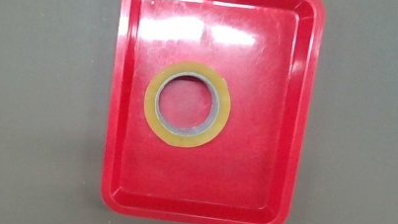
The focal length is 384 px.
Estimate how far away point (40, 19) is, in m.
0.532
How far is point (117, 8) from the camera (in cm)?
52.6
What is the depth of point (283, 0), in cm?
49.8
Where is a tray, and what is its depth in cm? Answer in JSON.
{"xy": [237, 182], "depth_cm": 55.3}
